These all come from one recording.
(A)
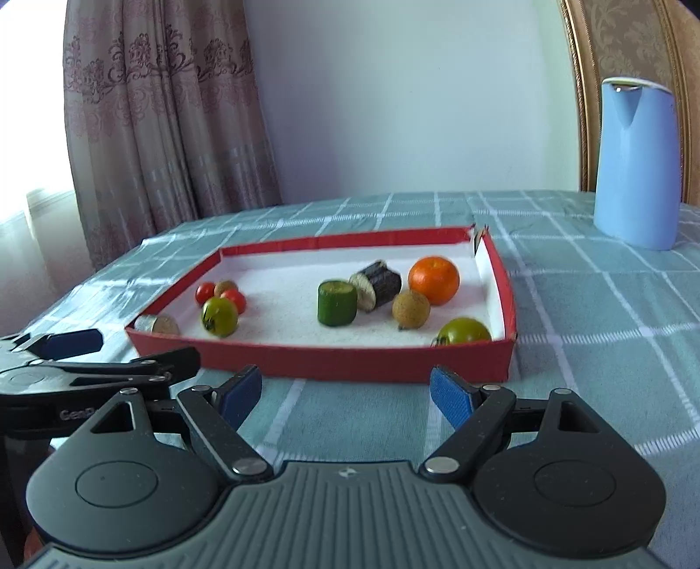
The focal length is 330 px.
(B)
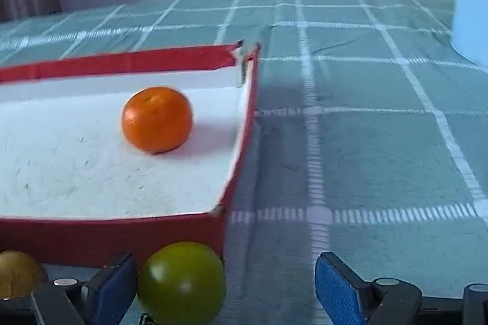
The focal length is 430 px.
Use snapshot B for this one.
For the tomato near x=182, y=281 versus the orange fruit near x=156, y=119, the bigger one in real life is the orange fruit.
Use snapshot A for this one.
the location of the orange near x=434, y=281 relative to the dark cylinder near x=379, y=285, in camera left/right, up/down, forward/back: 5 centimetres right, 0 centimetres up and 1 centimetre back
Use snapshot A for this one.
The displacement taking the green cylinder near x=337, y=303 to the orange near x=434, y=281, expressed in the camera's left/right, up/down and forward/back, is 8 centimetres right, 2 centimetres up and 0 centimetres back.
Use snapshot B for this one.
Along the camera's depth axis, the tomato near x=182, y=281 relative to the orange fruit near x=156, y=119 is closer.
